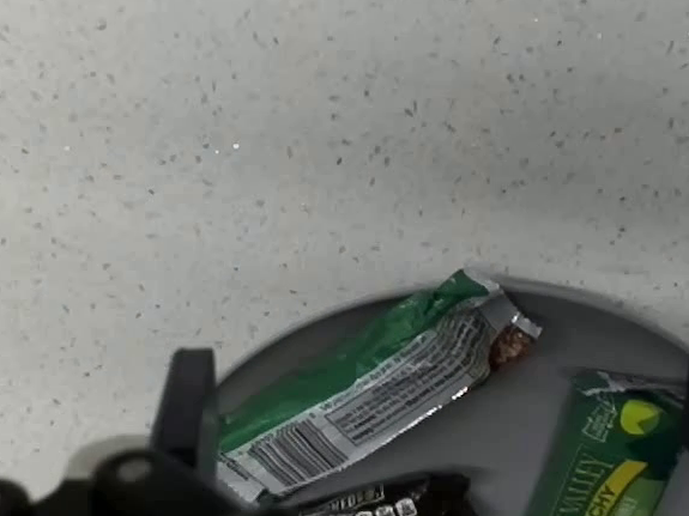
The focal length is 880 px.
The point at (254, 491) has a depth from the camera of 14in.
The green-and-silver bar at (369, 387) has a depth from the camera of 13in.
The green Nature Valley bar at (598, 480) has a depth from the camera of 13in.
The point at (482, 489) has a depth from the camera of 14in.
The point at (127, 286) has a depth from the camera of 13in.
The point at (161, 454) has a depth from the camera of 5in.
